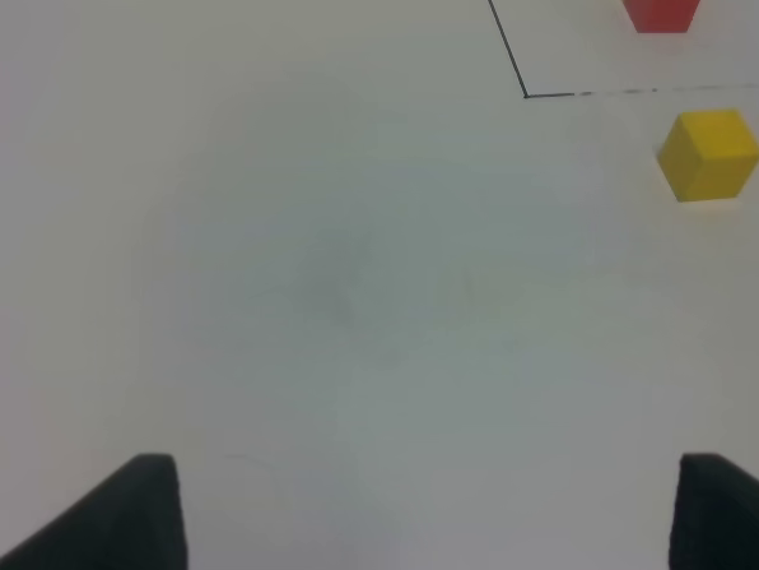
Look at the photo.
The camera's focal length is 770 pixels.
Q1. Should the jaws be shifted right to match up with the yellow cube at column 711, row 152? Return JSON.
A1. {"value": true}

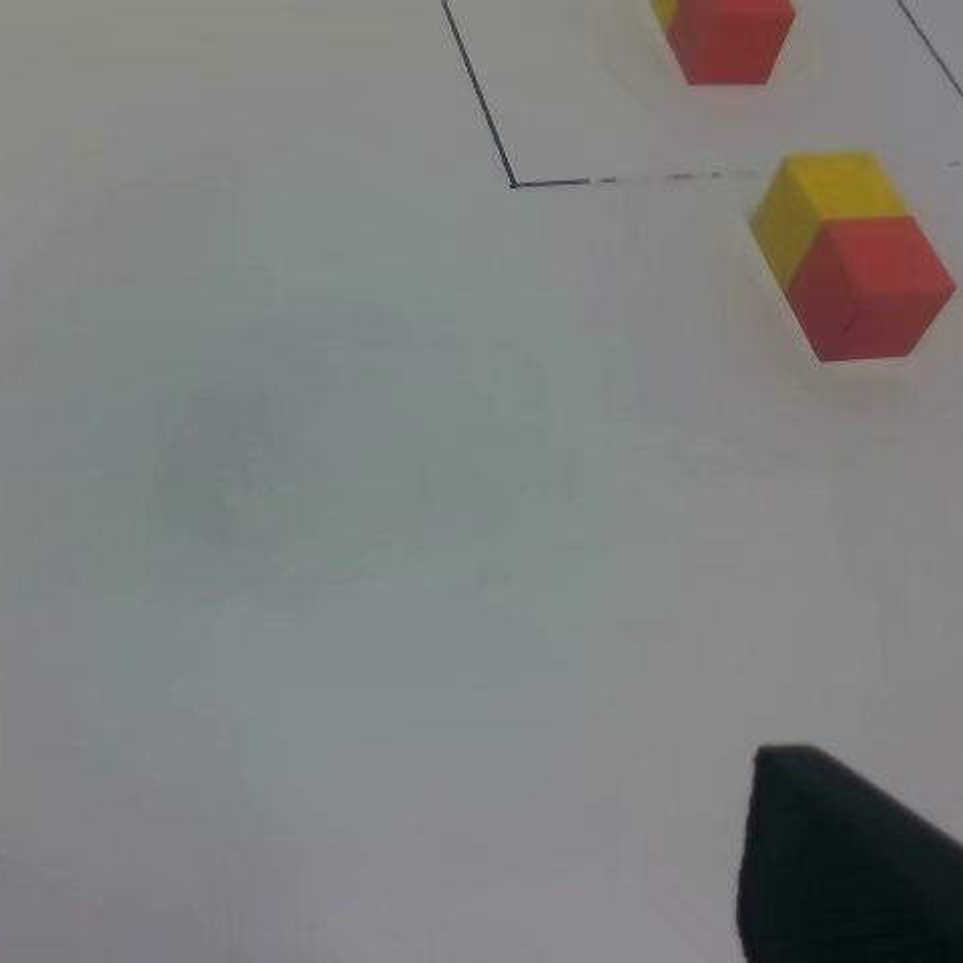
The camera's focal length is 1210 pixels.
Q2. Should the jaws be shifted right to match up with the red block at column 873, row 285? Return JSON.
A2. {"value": true}

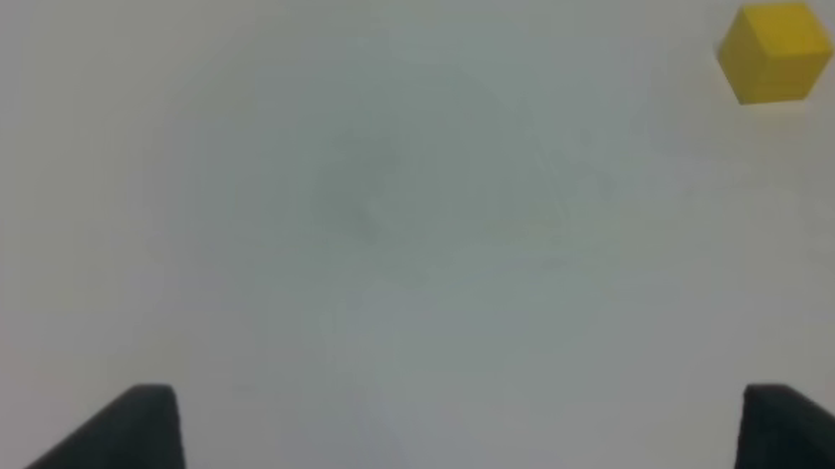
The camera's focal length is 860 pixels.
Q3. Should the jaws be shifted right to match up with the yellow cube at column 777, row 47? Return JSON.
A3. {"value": true}

